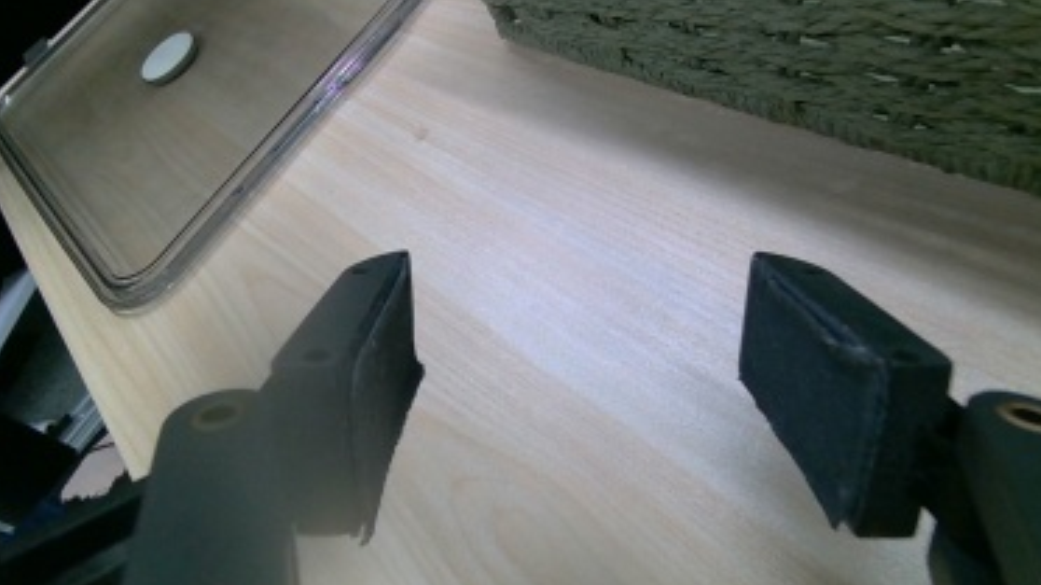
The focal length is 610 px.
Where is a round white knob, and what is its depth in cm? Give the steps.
Pixel: (169, 57)
Edge pixels: (146, 81), (191, 36)
Size in the image = √((191 - 146)² + (81 - 36)²) = 64 px
Actual size ≈ 3.5 cm
Distance = focal length × actual size / size in the image = 610 × 3.5 / 64 = 33.4 cm
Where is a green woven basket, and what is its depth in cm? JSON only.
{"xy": [829, 34], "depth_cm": 13.0}
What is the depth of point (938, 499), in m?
0.067
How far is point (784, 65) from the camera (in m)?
0.146
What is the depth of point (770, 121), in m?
0.164
